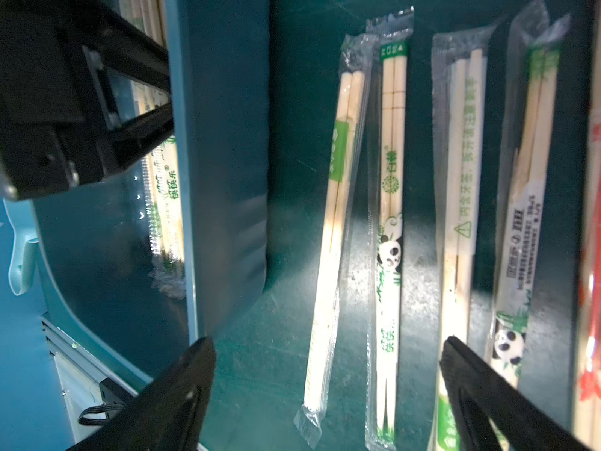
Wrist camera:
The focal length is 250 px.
The real-world distance between point (546, 158) and point (417, 399) is approximately 130 mm.
Relative to the camera, point (385, 356) sits at a depth of 141 mm.
Seen from the camera, point (253, 256) lies at a depth of 152 mm.
Measured from the camera, point (58, 288) is 199 mm away.
